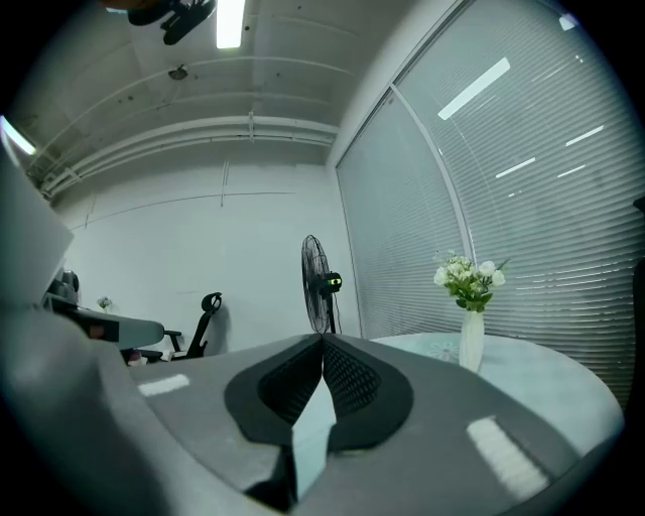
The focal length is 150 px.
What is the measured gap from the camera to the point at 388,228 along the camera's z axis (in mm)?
1087

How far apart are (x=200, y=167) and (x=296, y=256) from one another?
5.726 feet

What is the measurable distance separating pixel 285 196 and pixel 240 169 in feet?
2.332

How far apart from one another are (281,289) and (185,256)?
3.680 feet

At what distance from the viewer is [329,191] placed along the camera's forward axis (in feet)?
6.420

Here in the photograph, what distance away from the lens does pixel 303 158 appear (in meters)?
1.967

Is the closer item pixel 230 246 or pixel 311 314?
pixel 311 314

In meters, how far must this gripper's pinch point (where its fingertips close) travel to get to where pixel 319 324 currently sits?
1.274

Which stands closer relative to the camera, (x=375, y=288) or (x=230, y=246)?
(x=375, y=288)

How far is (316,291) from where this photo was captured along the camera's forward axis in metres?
1.238

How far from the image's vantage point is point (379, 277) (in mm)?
1229

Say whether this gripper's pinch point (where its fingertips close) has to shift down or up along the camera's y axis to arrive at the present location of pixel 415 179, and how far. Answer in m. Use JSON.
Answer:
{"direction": "up", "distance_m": 0.539}

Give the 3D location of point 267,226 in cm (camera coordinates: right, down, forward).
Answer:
(-62.4, -36.0, 165.2)

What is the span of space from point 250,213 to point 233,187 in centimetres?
41.9

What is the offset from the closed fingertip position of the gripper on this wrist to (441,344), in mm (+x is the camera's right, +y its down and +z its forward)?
(524, 321, 402)

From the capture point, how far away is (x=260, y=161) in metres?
1.762

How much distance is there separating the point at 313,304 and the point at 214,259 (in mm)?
1146

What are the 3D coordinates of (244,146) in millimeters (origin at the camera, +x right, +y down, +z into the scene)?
(-1098, -1565, 1722)

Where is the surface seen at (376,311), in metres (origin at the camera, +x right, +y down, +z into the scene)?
(0.483, 0.486, 1.288)

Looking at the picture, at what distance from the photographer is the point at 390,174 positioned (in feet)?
3.247

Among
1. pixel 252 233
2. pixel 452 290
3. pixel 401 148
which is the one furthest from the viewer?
pixel 252 233

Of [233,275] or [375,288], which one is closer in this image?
[375,288]

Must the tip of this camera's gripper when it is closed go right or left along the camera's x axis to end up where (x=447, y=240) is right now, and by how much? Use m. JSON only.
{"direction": "right", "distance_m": 0.667}

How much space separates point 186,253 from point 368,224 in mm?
1887

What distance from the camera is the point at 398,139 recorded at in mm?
847

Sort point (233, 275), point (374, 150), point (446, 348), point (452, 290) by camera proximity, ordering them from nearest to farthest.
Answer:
point (452, 290) → point (446, 348) → point (374, 150) → point (233, 275)

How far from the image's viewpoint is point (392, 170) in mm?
964
